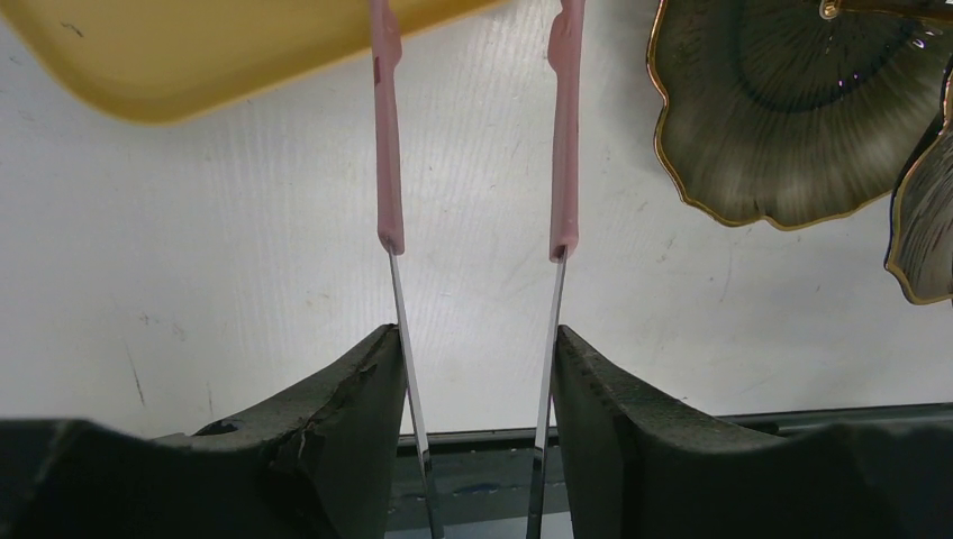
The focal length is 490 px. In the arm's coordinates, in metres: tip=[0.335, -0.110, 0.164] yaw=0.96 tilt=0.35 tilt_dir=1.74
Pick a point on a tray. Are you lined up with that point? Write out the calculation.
Tray: at (156, 58)
Where the gripper would land: (414, 157)
Error right in the picture: about -0.106 m
Error up in the picture: about 0.057 m
Picture right, in the arm's axes = (cos(yaw), sin(yaw)) = (cos(0.96), sin(0.96)) = (0.574, 0.819)
Picture up, in the arm's axes = (-sin(yaw), cos(yaw)) = (-0.819, 0.574)
Move = error right * picture right + error up * picture up = -0.106 * (0.574, 0.819) + 0.057 * (-0.819, 0.574) = (-0.108, -0.054) m
Goal = tip + move = (0.335, -0.110) + (-0.108, -0.054) = (0.227, -0.164) m
Length of the move = sqrt((-0.108)^2 + (-0.054)^2) = 0.121 m
Lined up (within 0.02 m)? 0.121 >= 0.02, so no
